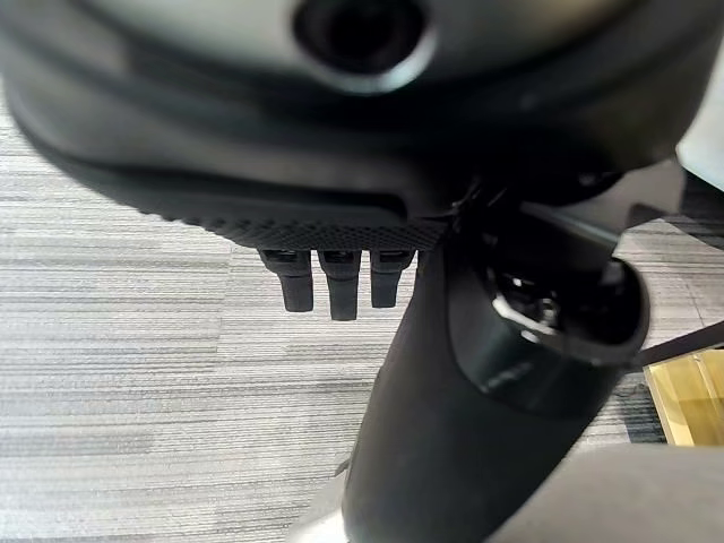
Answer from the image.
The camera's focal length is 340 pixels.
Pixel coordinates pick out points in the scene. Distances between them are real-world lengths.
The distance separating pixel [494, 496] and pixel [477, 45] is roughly 7.6 cm.
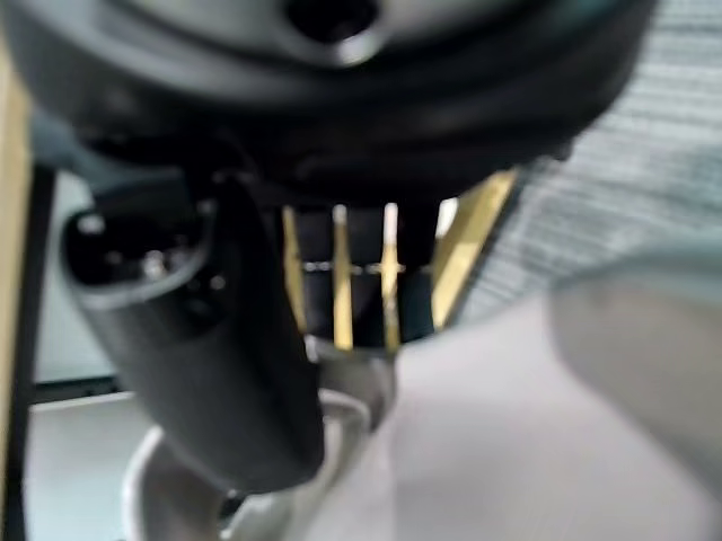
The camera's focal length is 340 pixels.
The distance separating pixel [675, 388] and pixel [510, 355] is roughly 4.4 cm.
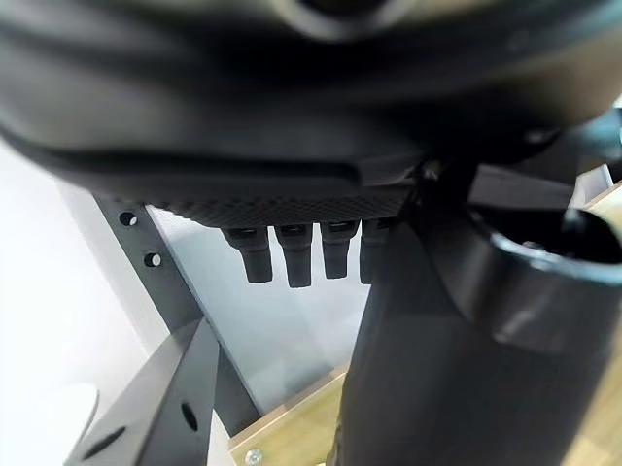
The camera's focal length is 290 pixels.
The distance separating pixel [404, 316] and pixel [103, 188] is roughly 6.8 cm.
